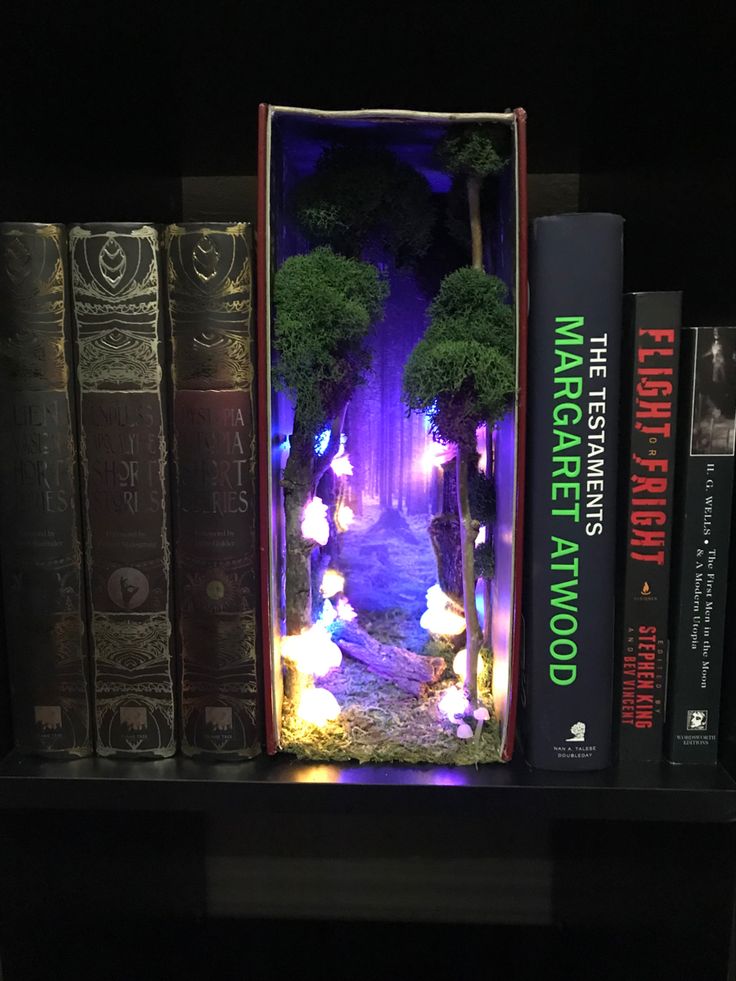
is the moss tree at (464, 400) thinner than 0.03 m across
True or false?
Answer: false
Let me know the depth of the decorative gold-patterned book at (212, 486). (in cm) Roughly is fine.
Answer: 50 cm
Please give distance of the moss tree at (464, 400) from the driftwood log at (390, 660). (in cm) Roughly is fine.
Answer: 15 cm
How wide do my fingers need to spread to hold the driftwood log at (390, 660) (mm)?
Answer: 17 mm
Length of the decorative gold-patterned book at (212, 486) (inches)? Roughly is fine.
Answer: 9 in
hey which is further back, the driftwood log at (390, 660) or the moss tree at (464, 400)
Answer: the driftwood log
